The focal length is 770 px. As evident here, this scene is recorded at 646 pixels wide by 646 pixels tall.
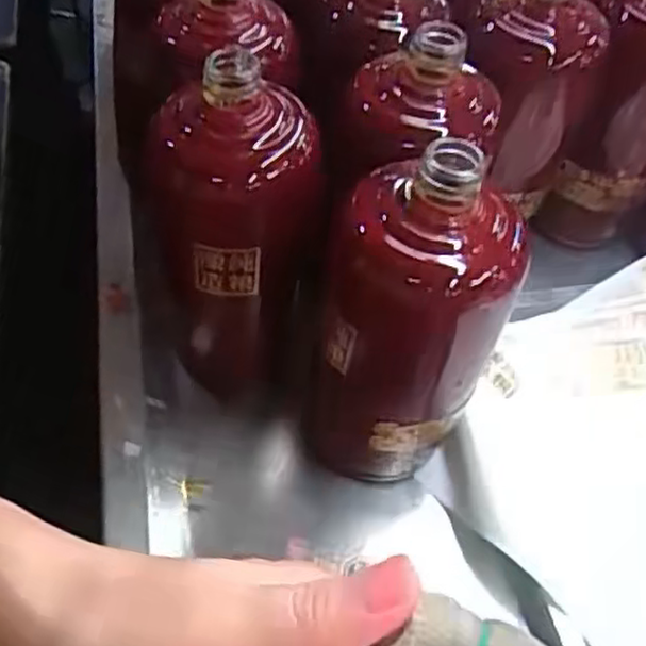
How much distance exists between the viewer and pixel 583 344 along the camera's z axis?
491 mm

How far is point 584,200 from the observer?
1.767 ft

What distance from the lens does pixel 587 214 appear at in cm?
54.7

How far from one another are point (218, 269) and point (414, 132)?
11.4 centimetres

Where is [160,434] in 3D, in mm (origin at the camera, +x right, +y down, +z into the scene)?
(-93, 63, 431)

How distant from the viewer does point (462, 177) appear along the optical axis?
301 mm

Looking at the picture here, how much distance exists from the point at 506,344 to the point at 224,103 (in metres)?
0.243

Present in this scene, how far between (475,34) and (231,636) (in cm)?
37.9

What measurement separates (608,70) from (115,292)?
0.331m

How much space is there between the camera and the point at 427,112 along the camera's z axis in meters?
0.367

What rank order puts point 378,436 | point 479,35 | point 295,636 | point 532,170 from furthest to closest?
1. point 532,170
2. point 479,35
3. point 378,436
4. point 295,636

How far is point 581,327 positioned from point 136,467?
283 millimetres

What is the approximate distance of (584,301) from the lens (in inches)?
19.75

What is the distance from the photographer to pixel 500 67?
1.546 feet

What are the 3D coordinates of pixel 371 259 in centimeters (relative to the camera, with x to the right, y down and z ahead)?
(2.0, -2.7, 32.6)

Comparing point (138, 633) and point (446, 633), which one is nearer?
point (138, 633)

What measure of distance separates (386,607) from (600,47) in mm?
362

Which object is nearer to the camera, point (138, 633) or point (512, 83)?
point (138, 633)

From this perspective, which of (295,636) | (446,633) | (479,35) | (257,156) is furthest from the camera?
(479,35)

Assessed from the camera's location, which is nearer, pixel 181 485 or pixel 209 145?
pixel 209 145

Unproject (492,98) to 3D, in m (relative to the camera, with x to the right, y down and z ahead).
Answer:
(0.083, -0.112, 0.393)

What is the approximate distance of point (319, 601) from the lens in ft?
0.680

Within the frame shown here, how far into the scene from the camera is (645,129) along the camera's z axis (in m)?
0.530
